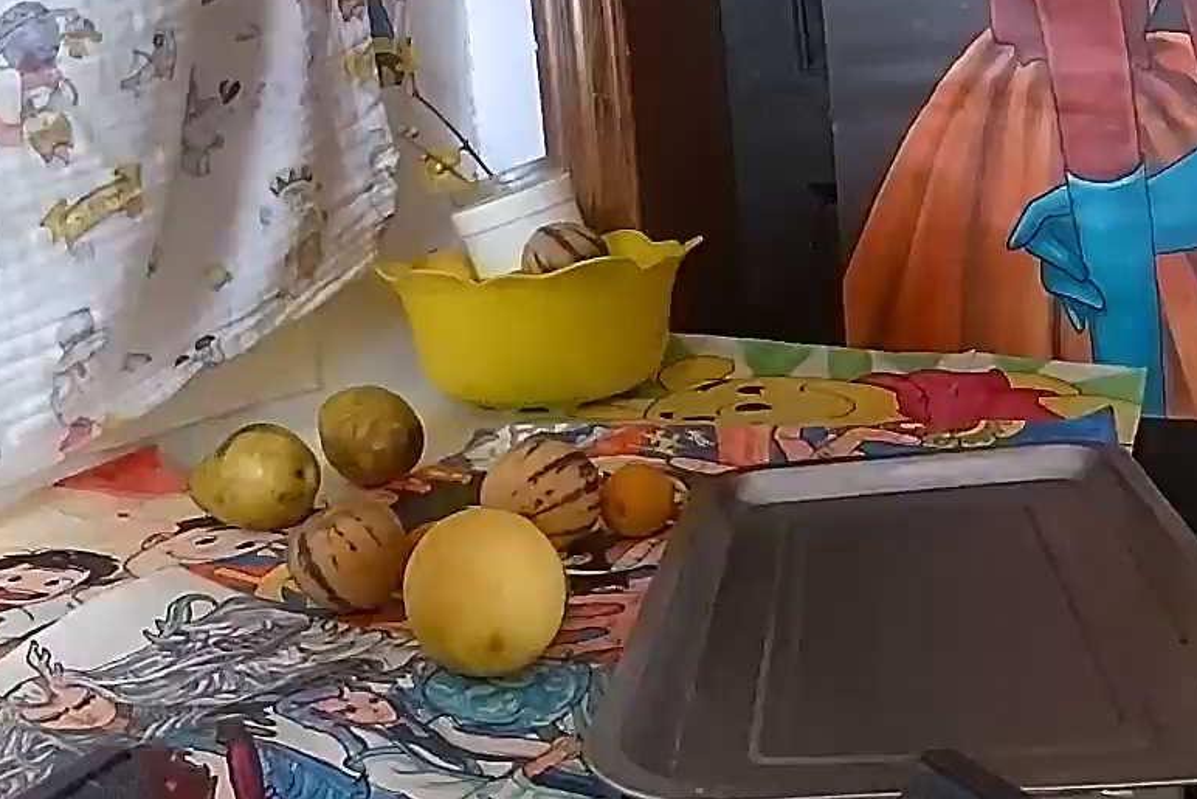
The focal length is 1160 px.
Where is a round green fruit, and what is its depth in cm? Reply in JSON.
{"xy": [371, 432], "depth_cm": 60.7}
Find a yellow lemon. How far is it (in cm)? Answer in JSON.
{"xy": [484, 590], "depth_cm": 37.1}
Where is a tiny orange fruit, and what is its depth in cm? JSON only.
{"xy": [636, 497], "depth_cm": 50.4}
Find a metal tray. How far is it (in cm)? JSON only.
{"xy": [946, 621], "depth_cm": 38.1}
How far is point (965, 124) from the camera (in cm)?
93.5
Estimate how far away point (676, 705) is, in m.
0.346
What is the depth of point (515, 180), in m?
0.742
